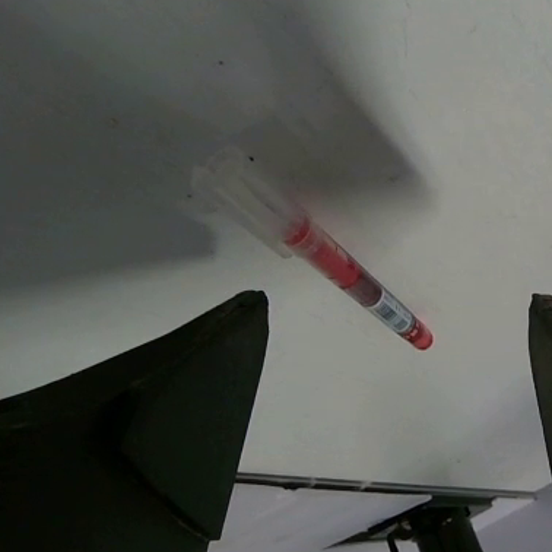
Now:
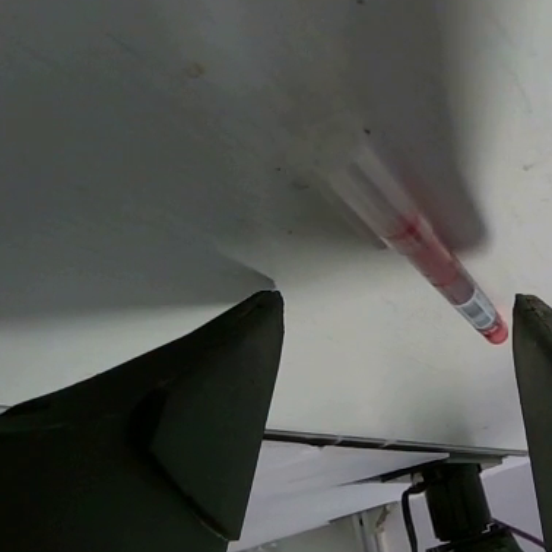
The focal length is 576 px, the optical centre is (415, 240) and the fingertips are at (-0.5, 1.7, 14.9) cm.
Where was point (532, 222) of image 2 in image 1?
[415, 228]
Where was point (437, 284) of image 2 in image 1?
[343, 286]
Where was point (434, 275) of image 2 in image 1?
[337, 277]
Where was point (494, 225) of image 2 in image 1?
[383, 234]
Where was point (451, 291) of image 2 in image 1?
[358, 292]
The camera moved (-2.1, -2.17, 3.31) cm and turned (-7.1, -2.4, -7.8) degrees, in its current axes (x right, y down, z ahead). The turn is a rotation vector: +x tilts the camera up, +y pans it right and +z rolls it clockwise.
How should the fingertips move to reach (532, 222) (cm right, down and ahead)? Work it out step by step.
In image 1: (415, 228)
Lens distortion: small
With the camera's turn undone = (415, 228) rotated by (7.1, 2.4, 7.8) degrees = (446, 158)
Parallax in x = 446 - 532 = -86 px
Pixels from centre = 446 - 415 = 31 px
Depth = (focal length * move right - pixels from centre * move ahead) / parallax = (576 * (-2.1) - 31 * 3.31) / (-86) = (-1209.6 - 102.61) / (-86) = -1312.21 / (-86) = 15.3 cm
Right of the camera = (x - centre x) * depth / focal length = (532 - 415) * 15.3 / 576 = 3.1 cm
Down from the camera = (y - centre y) * depth / focal length = (222 - 240) * 15.3 / 576 = -0.5 cm
From the fingertips = (right, down, depth) - fingertips = (3.1, -0.5, 15.3) - (-0.5, 1.7, 14.9) = (3.6, -2.2, 0.4) cm
Between the fingers? no
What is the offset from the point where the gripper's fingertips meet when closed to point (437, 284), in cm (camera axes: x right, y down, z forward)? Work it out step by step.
In image 1: (343, 286)
Lens distortion: small
With the camera's turn undone = (343, 286) rotated by (7.1, 2.4, 7.8) degrees = (367, 206)
Parallax in y = 206 - 284 = -78 px
Pixels from centre = 206 - 240 = -34 px
Depth = (focal length * move down - pixels from centre * move ahead) / parallax = (576 * (-2.17) - (-34) * 3.31) / (-78) = (-1249.92 - (-112.54)) / (-78) = -1137.38 / (-78) = 14.6 cm
Right of the camera = (x - centre x) * depth / focal length = (437 - 415) * 14.6 / 576 = 0.6 cm
Down from the camera = (y - centre y) * depth / focal length = (284 - 240) * 14.6 / 576 = 1.1 cm
From the fingertips = (right, down, depth) - fingertips = (0.6, 1.1, 14.6) - (-0.5, 1.7, 14.9) = (1.1, -0.6, -0.3) cm
Between the fingers? yes
